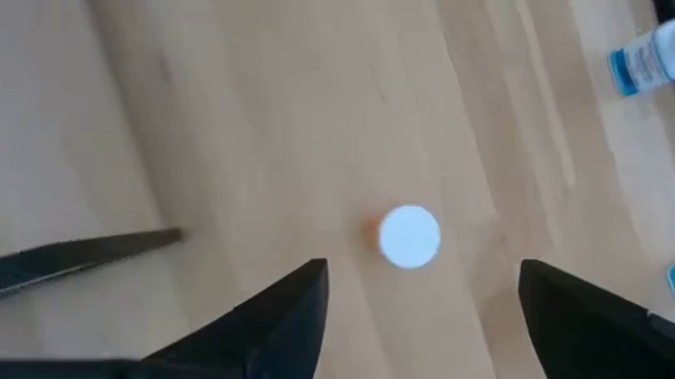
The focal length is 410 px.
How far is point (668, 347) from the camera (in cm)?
6.2
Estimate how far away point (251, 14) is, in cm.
33.3
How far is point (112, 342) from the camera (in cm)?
30.2
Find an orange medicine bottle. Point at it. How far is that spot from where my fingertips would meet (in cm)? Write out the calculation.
Where the fingertips would meet: pixel (420, 279), depth ≈ 10.9 cm
Orange medicine bottle: pixel (410, 235), depth ≈ 28.9 cm
Ahead = object depth − fingertip depth = 28.9 − 10.9 = 18.0 cm
Right of the fingertips ≈ 1.0 cm
Down from the fingertips ≈ 0.0 cm
Total distance = √(ahead² + right² + down²) = √(18.0² + 1.0² + 0.0²) = 18.0 cm
